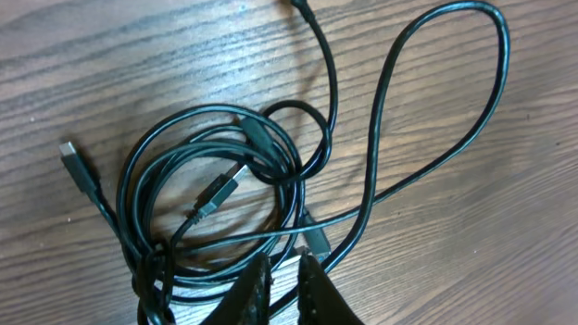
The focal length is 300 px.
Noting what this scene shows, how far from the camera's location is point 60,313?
0.590ft

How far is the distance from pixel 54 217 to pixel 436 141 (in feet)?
0.925

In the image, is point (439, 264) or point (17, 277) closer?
point (17, 277)

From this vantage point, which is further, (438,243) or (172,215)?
(438,243)

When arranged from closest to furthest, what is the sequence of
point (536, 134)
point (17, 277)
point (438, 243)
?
point (17, 277) < point (438, 243) < point (536, 134)

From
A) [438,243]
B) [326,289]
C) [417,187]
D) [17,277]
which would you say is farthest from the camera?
[438,243]

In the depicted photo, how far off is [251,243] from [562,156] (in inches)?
13.76

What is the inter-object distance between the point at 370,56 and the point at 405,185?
0.110 metres

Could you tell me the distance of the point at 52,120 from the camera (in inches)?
6.43

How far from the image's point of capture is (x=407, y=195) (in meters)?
0.258

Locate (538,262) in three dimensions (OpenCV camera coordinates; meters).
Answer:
(0.286, 0.115, 0.342)

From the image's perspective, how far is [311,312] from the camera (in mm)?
63

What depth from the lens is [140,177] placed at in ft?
0.566

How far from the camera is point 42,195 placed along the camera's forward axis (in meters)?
0.167

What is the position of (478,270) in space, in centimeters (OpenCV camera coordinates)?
(19.5, 11.2, 30.7)

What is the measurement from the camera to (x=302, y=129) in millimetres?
215

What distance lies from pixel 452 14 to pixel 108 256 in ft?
1.015

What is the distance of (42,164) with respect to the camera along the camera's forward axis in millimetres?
165

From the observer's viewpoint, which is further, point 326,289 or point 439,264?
point 439,264

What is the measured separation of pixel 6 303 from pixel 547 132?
466mm

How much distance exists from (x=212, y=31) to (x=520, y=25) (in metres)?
0.277

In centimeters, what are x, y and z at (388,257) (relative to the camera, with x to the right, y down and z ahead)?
(8.7, 8.3, 26.2)

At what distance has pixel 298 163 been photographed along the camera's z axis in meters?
0.205
